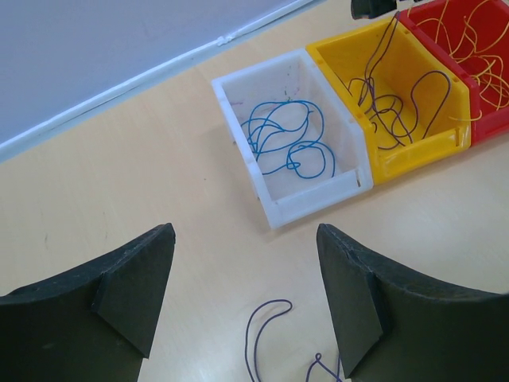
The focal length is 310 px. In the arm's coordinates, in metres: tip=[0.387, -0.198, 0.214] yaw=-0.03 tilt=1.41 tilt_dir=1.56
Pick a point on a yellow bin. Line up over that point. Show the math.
Yellow bin: pixel (342, 56)
Going straight down, the gripper lands at: (275, 304)
Error right in the picture ~ 0.100 m
Error up in the picture ~ 0.285 m
Picture right, in the arm's axes = (cos(yaw), sin(yaw)) = (cos(-0.03), sin(-0.03)) = (1.000, -0.030)
Picture up, in the arm's axes = (-sin(yaw), cos(yaw)) = (0.030, 1.000)
Move = error right * picture right + error up * picture up = 0.100 * (1.000, -0.030) + 0.285 * (0.030, 1.000) = (0.109, 0.282) m
Target = tip + move = (0.387, -0.198) + (0.109, 0.282) = (0.496, 0.084) m
Distance to move = sqrt(0.109**2 + 0.282**2) = 0.302 m
Lined up to begin with (within 0.02 m)? 0.302 >= 0.02, so no
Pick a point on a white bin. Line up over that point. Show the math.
White bin: pixel (290, 76)
Going straight down, the gripper lands at: (275, 304)
Error right in the picture ~ 0.033 m
Error up in the picture ~ 0.259 m
Picture right, in the arm's axes = (cos(yaw), sin(yaw)) = (cos(-0.03), sin(-0.03)) = (1.000, -0.030)
Picture up, in the arm's axes = (-sin(yaw), cos(yaw)) = (0.030, 1.000)
Move = error right * picture right + error up * picture up = 0.033 * (1.000, -0.030) + 0.259 * (0.030, 1.000) = (0.041, 0.258) m
Target = tip + move = (0.387, -0.198) + (0.041, 0.258) = (0.428, 0.060) m
Distance to move = sqrt(0.041**2 + 0.258**2) = 0.261 m
Lined up to begin with (within 0.02 m)? 0.261 >= 0.02, so no
